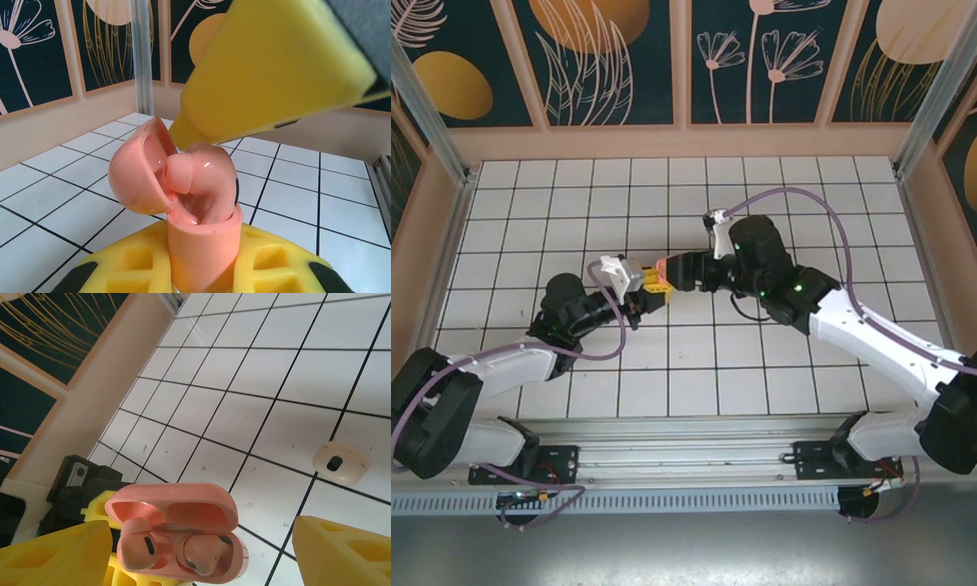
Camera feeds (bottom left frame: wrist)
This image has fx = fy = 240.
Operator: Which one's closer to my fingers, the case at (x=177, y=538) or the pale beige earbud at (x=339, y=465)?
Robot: the case
